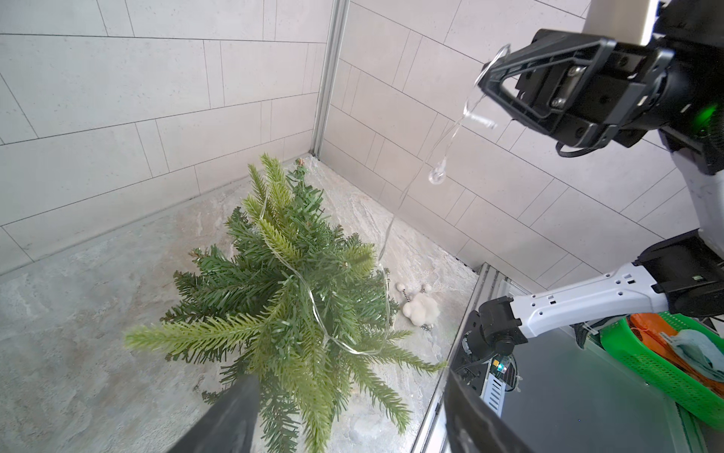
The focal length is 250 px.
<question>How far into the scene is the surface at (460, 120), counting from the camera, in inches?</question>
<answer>~26.2in</answer>
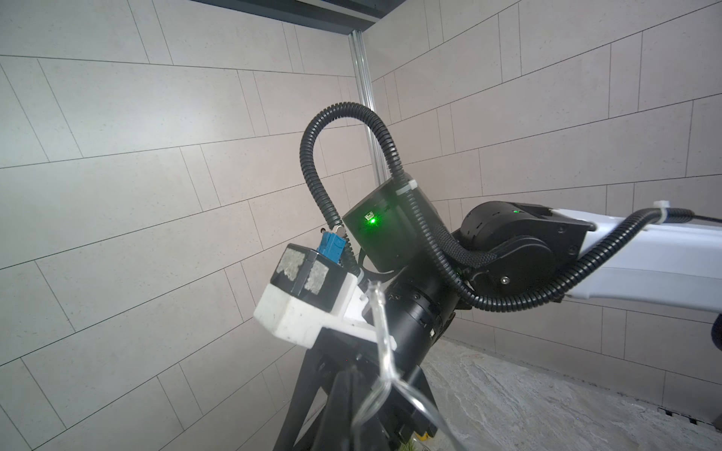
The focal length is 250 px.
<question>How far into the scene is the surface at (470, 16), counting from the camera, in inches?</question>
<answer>~22.5in</answer>
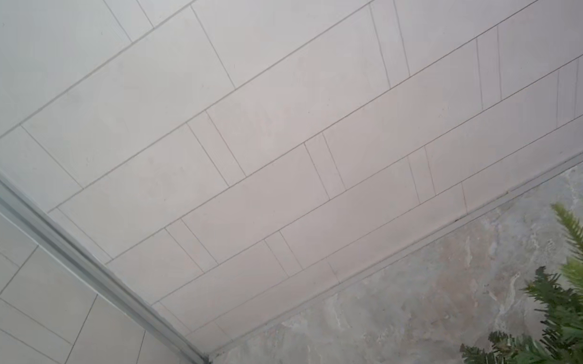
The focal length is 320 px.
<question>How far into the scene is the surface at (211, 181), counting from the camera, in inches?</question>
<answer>~24.3in</answer>
